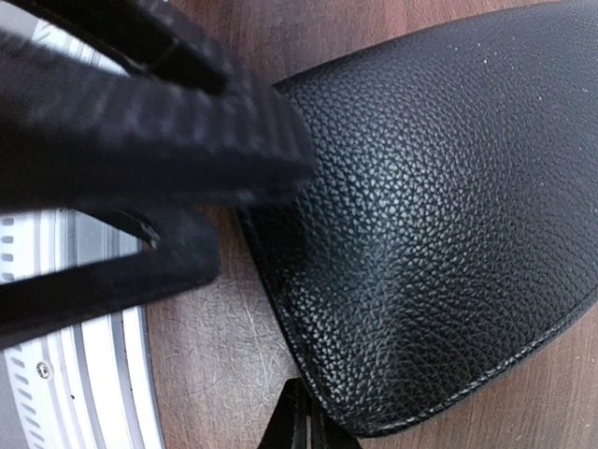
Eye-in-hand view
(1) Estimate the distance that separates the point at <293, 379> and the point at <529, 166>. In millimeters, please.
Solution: 92 millimeters
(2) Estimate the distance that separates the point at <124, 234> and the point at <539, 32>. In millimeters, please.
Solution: 187 millimeters
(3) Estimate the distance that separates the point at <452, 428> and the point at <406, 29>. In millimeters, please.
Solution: 172 millimeters
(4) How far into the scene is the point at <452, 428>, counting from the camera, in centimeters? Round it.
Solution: 10 centimeters
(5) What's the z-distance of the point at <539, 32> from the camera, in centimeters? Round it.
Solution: 8 centimeters
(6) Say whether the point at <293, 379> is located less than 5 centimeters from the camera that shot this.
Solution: no
